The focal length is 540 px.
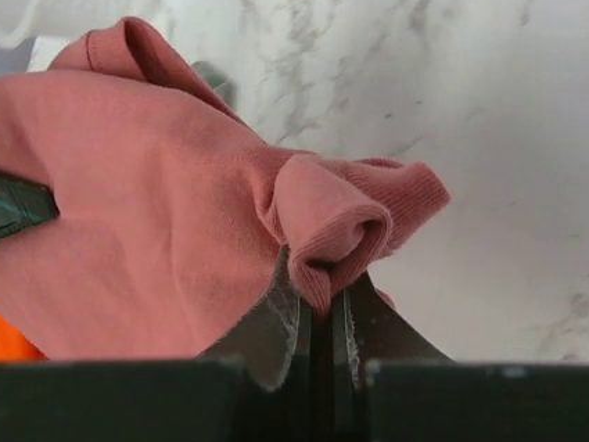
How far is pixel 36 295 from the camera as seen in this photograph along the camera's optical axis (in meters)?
0.23

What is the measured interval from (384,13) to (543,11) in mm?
111

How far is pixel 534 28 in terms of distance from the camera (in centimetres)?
31.1

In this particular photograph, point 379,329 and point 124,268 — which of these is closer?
point 379,329

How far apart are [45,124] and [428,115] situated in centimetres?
23.4

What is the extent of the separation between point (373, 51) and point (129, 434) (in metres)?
0.38

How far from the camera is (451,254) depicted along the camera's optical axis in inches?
13.27

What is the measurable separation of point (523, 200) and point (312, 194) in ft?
0.77

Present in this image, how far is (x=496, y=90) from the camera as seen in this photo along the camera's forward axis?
0.32 metres

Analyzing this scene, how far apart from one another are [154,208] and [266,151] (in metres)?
0.05

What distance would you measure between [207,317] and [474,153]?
0.748ft

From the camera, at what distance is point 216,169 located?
15.7cm

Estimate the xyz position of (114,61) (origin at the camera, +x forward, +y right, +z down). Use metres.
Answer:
(0.200, -0.066, -0.059)

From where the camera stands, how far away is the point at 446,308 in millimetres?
337

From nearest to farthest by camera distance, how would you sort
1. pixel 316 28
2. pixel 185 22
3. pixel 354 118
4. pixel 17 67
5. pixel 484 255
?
pixel 484 255 < pixel 354 118 < pixel 316 28 < pixel 185 22 < pixel 17 67

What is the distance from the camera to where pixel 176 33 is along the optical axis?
0.51 metres

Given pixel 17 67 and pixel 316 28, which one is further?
pixel 17 67

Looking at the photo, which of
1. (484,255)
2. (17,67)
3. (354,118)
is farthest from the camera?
(17,67)

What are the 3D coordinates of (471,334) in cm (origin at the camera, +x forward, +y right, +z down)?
(32.7, 10.8, 6.9)

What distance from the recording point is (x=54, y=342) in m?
0.24

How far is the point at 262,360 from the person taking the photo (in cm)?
7.7

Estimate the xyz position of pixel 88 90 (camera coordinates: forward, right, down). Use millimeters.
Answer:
(196, -74, -47)

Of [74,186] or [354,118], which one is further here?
[354,118]
